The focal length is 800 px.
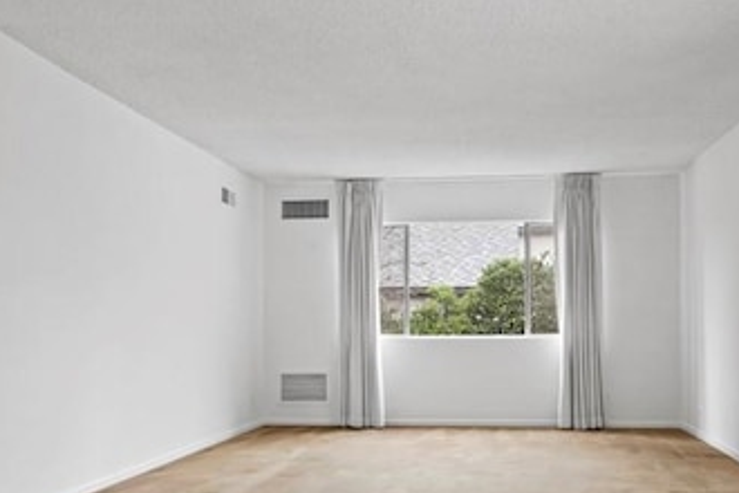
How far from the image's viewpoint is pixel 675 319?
7714mm

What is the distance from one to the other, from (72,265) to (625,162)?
4897 mm

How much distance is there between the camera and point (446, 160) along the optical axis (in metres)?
7.29

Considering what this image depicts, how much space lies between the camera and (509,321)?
815cm

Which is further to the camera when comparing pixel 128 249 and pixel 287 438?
pixel 287 438

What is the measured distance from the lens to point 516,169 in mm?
7675

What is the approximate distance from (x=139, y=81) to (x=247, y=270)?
3208mm

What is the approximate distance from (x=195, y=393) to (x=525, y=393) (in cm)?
328

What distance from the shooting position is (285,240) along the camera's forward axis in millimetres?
8511

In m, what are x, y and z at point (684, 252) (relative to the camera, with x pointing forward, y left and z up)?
(7.66, -3.11, -0.06)

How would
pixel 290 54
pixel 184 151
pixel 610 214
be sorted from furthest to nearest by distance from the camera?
pixel 610 214
pixel 184 151
pixel 290 54

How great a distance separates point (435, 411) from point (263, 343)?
1940mm

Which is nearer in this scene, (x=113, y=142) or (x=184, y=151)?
(x=113, y=142)

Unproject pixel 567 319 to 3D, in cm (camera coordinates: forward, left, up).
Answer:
(775, -197, -72)

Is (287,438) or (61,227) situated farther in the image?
(287,438)

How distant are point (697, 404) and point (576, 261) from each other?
178 cm

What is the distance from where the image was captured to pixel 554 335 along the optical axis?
8.01 meters

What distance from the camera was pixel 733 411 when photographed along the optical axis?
19.5ft

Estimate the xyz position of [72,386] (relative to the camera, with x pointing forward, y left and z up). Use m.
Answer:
(4.89, 1.76, -0.85)

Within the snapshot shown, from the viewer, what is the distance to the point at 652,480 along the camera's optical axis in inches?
198

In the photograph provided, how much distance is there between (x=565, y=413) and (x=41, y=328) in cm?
500

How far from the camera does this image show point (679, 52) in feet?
14.4

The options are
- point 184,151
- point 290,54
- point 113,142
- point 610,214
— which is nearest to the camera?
point 290,54
